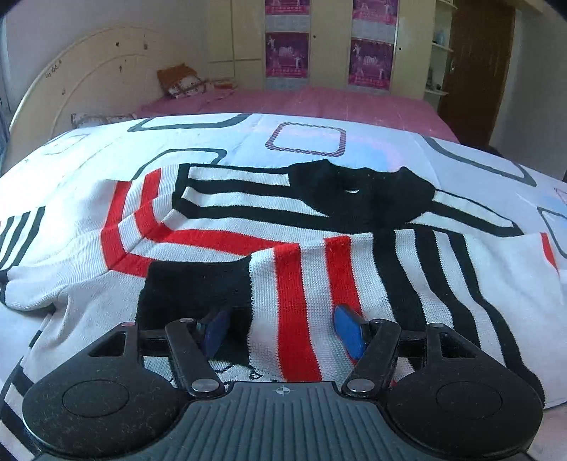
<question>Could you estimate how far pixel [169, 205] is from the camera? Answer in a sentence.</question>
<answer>Relative to the camera, pixel [169, 205] sits at a depth of 9.1 inches.</answer>
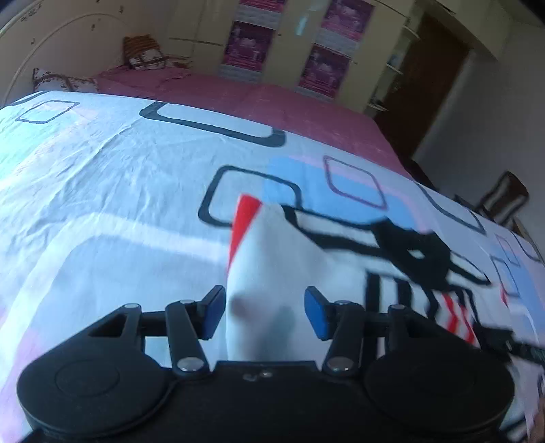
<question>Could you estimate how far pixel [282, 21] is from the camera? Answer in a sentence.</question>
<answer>Relative to the camera, pixel [282, 21] sits at a depth of 64.2 inches.</answer>
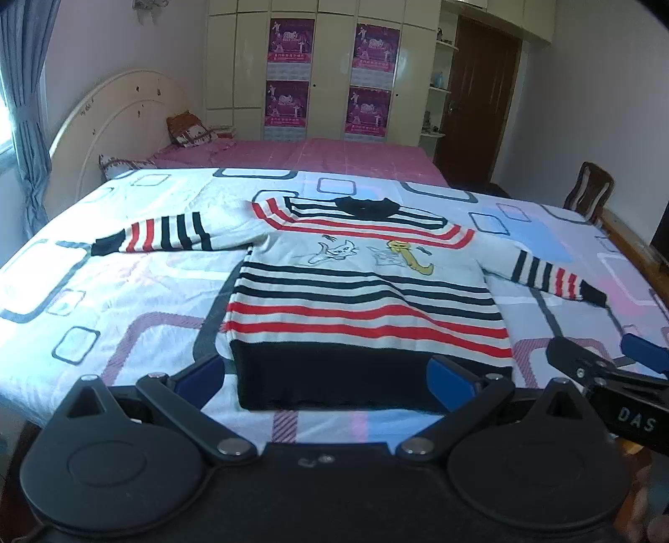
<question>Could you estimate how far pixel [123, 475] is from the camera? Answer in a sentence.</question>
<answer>Relative to the camera, pixel [123, 475] sits at a depth of 1.7 inches.</answer>
